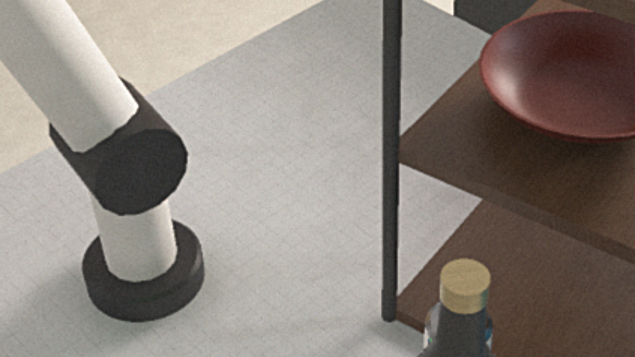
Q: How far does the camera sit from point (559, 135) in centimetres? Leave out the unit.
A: 83.5
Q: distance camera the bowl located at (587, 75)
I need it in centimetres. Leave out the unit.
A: 93.3
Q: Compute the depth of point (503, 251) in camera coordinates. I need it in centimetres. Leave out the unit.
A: 106.2
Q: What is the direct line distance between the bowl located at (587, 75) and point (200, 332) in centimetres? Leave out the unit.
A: 42.6
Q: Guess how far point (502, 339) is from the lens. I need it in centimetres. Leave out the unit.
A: 98.0
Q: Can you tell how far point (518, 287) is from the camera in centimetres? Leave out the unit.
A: 102.6
